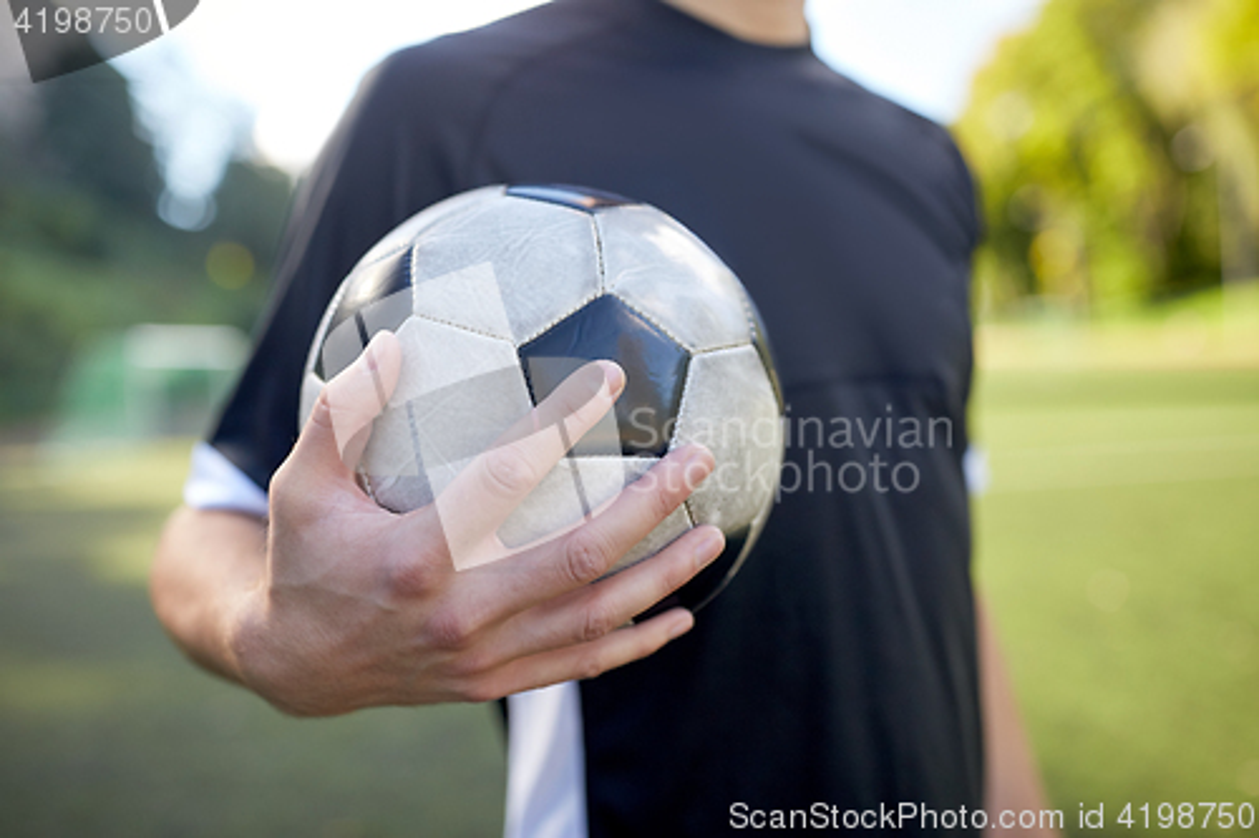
What would you say the width of the soccer ball at (542, 328) is? Answer in a sentence.
Answer:
Edge to edge, the soccer ball at (542, 328) spans 8.5 in.
Depth to the soccer ball at (542, 328), please. Answer in a sentence.
Answer:
From the look of it, the soccer ball at (542, 328) is 19.1 in from the camera.
